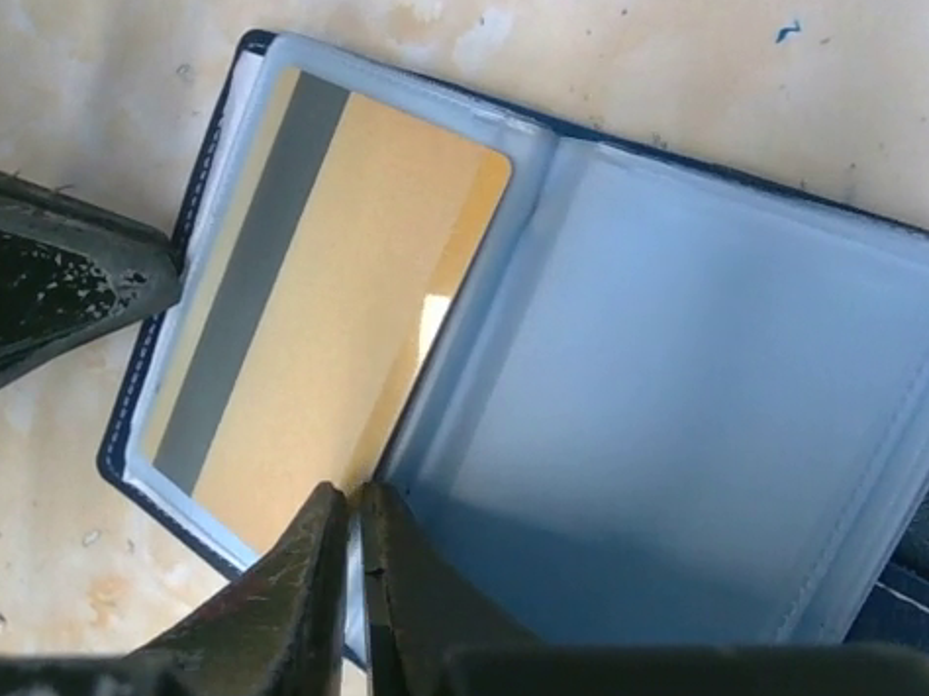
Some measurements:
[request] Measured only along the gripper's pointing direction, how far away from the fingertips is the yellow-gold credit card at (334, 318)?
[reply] Still 2.7 cm.
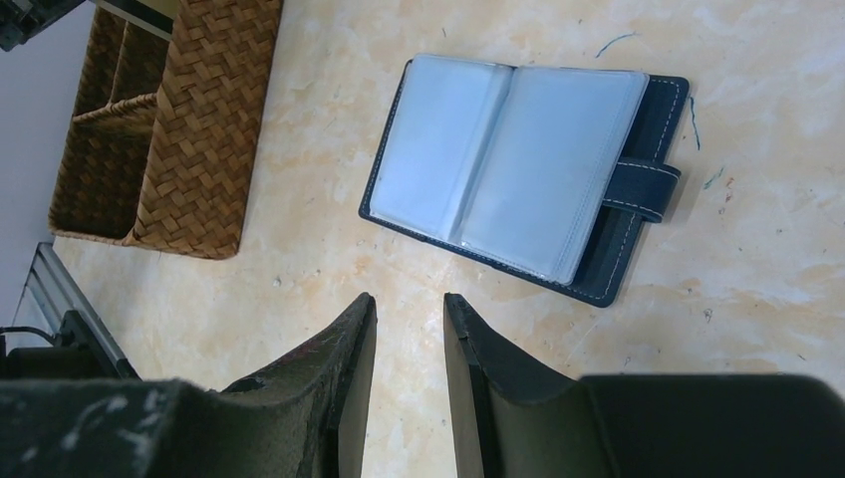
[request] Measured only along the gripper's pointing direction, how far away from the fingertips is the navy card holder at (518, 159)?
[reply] Still 8.3 cm.
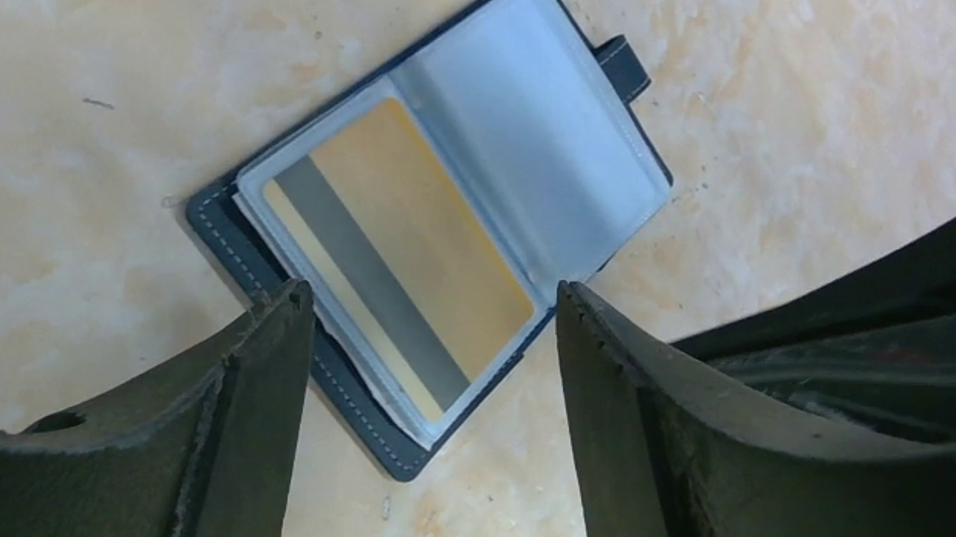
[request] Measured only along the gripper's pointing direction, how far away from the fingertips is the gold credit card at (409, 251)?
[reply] Still 3.7 cm.
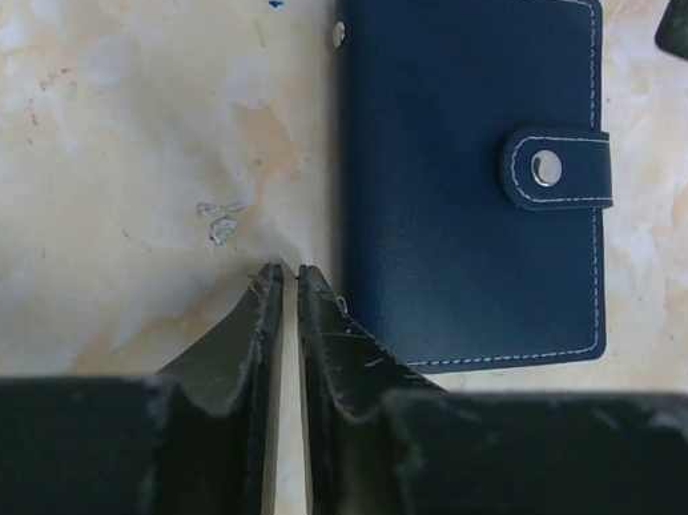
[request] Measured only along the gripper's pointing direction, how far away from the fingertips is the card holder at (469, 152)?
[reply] Still 2.6 cm.
